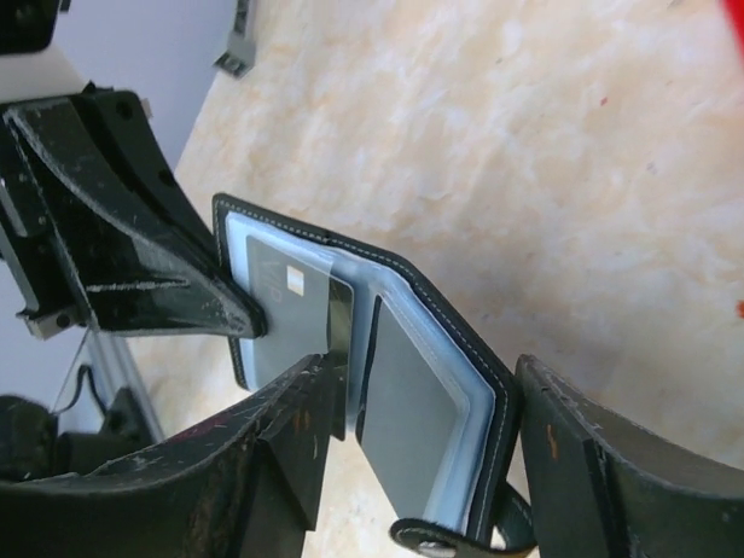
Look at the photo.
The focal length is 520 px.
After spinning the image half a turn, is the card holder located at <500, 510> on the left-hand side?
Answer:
yes
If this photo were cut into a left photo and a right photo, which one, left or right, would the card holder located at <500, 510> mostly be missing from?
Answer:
left
